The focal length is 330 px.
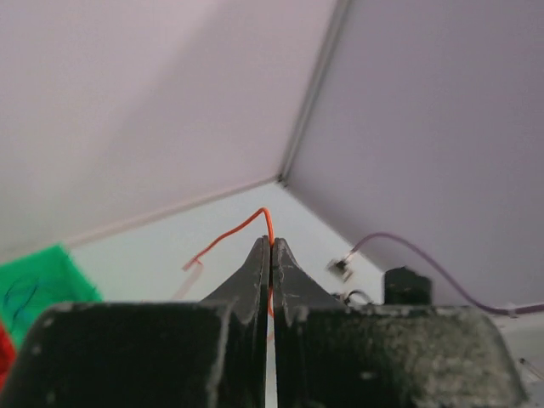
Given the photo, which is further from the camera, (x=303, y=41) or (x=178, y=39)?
(x=303, y=41)

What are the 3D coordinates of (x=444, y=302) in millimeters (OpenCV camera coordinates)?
(445, 249, 862)

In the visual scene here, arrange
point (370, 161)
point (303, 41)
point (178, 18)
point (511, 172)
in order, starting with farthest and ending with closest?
1. point (370, 161)
2. point (303, 41)
3. point (511, 172)
4. point (178, 18)

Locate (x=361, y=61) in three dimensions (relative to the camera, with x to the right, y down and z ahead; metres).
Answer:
(0.220, -0.367, 0.836)

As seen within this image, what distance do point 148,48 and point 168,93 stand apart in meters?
0.10

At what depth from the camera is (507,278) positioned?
748 millimetres

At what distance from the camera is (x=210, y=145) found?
81.7 cm

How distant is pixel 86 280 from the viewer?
55.4 cm

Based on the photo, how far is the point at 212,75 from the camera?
0.69 meters

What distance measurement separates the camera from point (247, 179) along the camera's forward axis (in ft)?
3.34

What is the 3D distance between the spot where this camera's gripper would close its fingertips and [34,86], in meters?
0.53

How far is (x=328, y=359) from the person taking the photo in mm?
31

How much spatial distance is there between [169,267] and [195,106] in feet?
1.15

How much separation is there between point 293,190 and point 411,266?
43.0 cm

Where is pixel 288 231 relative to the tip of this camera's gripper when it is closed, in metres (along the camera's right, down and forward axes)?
(0.039, 0.050, 0.756)

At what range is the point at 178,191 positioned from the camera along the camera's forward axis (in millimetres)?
840

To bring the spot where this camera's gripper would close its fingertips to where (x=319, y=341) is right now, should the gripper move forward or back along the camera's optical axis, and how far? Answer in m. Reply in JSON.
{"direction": "back", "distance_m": 0.117}

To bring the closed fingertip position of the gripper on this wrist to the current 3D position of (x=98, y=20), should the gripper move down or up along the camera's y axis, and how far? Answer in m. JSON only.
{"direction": "up", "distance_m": 0.296}

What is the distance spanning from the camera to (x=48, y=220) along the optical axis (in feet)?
2.09

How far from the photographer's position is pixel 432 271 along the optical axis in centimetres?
86.3

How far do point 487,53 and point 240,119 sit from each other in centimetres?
54.6

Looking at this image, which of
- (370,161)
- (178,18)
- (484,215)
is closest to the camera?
(178,18)

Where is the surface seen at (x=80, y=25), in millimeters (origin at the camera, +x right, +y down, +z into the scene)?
(-285, -265, 481)

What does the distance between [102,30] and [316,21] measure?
512 mm

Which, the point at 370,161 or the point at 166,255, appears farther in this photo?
the point at 370,161

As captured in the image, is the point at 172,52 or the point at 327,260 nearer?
the point at 172,52

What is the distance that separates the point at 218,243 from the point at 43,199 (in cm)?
36.5
